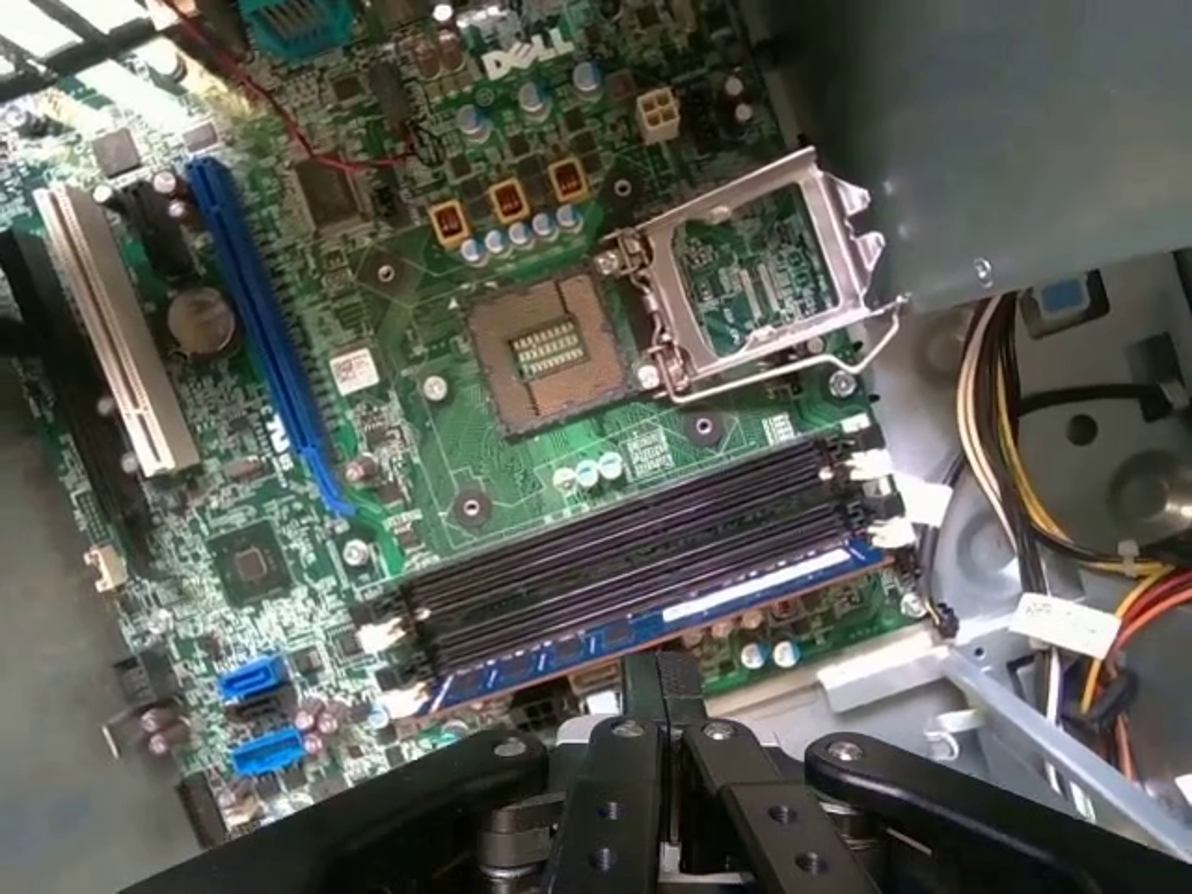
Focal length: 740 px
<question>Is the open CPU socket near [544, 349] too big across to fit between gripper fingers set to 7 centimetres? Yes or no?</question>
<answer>no</answer>
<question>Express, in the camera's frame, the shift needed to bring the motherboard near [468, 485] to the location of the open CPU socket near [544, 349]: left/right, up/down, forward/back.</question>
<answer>right by 2.4 centimetres, then up by 4.1 centimetres, then back by 0.4 centimetres</answer>
